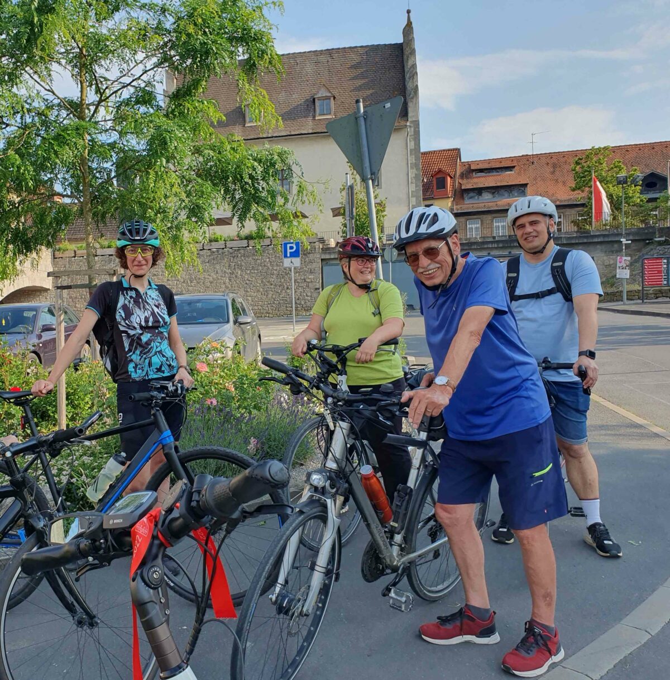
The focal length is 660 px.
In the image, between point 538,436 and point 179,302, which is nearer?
point 538,436

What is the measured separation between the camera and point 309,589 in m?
2.62

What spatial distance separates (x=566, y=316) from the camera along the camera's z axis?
3975 millimetres

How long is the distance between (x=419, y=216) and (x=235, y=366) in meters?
4.34

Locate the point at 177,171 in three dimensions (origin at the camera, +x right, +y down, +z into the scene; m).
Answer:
(-1.81, -1.94, 7.64)

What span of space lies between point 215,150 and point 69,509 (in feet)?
17.1

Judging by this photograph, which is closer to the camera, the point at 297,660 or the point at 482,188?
the point at 297,660

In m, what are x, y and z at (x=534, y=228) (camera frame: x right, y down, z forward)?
(1.18, -0.66, 3.94)

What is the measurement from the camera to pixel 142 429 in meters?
3.46

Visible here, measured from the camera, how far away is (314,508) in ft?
8.39

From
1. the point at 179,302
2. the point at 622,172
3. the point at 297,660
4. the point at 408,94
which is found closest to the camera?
the point at 297,660

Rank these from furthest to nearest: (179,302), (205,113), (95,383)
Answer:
(179,302)
(205,113)
(95,383)

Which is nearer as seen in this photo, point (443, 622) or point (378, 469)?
point (443, 622)

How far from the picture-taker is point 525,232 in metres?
3.96

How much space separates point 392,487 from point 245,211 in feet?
18.1

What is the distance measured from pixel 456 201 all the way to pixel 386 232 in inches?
961

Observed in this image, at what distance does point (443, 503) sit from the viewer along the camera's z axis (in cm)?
288

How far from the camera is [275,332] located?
2355cm

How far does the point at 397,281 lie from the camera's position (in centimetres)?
3562

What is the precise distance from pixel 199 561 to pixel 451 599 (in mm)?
1761

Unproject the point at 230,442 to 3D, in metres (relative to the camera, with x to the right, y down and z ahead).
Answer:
(-0.78, 0.77, 4.99)

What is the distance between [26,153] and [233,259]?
30531 mm

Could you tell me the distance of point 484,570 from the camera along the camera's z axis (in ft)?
10.8
